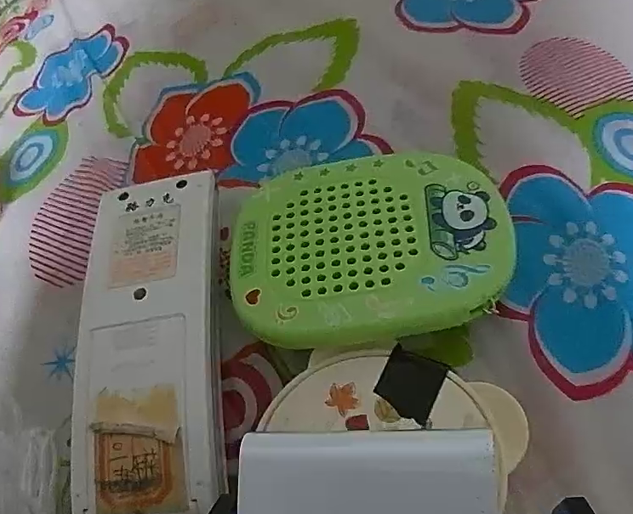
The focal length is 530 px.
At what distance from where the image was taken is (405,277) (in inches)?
6.08

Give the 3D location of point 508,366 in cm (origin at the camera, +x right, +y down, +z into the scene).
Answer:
(5.8, 3.2, 14.9)

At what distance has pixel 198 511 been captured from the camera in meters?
0.121

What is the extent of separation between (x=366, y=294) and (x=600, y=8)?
8.34 inches

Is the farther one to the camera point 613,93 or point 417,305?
point 613,93

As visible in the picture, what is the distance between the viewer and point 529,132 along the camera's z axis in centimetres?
19.1

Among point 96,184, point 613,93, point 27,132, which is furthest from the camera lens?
point 27,132

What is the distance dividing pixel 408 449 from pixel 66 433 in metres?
0.133

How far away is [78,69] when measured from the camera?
27.7 centimetres

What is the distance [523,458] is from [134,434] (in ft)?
0.367

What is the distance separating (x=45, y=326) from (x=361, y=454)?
15.2cm

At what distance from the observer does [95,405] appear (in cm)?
13.9

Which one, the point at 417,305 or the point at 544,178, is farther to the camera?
the point at 544,178

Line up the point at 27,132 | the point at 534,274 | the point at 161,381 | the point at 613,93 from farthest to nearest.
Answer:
1. the point at 27,132
2. the point at 613,93
3. the point at 534,274
4. the point at 161,381

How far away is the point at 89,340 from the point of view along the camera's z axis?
0.498 feet

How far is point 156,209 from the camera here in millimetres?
178

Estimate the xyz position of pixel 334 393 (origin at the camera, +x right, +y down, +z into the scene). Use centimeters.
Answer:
(0.5, 3.9, 14.8)

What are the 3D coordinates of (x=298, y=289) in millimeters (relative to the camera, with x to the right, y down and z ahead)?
(-6, 10, 159)

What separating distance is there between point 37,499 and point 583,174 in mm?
209

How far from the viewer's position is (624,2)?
230 mm

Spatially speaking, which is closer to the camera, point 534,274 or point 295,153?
point 534,274

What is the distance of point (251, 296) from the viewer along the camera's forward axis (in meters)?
0.161
